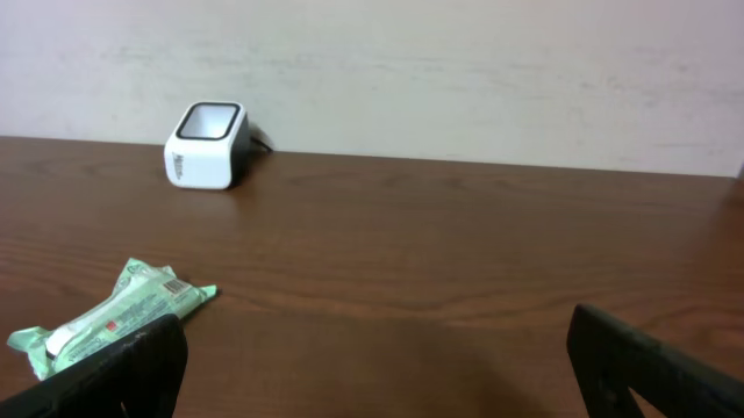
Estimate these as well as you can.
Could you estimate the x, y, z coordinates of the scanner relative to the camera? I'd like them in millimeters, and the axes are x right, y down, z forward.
(-205, -78, 474)
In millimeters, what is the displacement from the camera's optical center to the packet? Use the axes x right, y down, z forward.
(-186, 81, 270)
